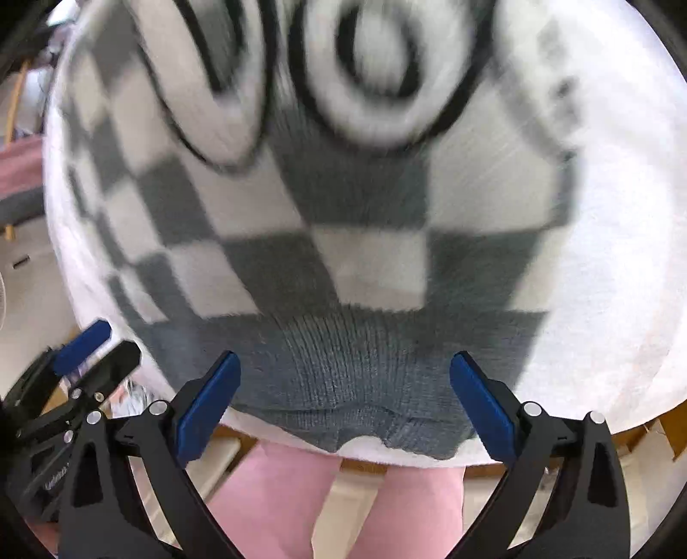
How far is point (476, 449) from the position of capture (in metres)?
0.195

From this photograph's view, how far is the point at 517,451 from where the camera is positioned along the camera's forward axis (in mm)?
54

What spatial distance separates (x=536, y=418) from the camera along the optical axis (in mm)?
60

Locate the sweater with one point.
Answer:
(326, 215)

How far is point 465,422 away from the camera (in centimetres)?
17.8

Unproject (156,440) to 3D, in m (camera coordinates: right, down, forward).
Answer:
(-0.052, 0.044, 0.051)

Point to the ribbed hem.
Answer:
(344, 387)

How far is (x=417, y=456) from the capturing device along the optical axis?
0.213m

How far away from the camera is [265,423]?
253 millimetres

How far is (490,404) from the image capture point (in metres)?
0.077

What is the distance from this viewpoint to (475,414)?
0.089m
